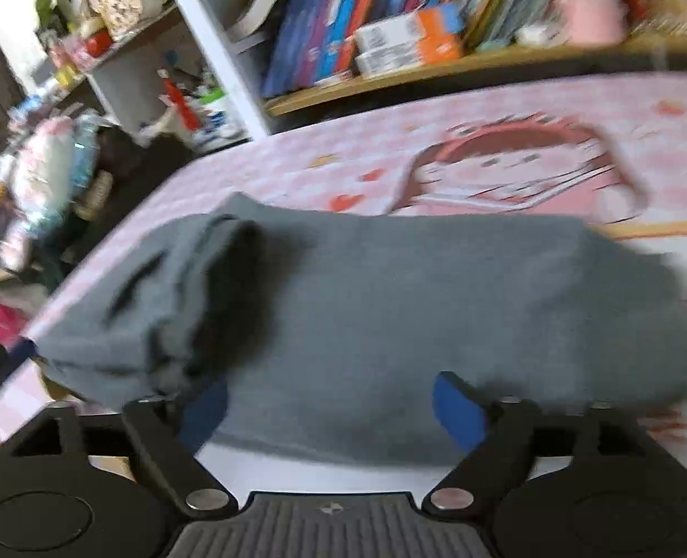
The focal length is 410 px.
dist the spot at 297,161 to the spot at 21,382 (inches): 17.5
the spot at 10,316 z distance from camera (inches): 78.8
distance from the spot at 112,245 to the spot at 447,35 (inches): 23.0
the spot at 348,231 camera range (inches): 11.1
farther of the spot at 21,382 and the spot at 112,245: spot at 112,245
greater camera distance (the spot at 306,222, the spot at 447,35): spot at 447,35
distance from camera to the spot at 297,161 (inches): 20.2
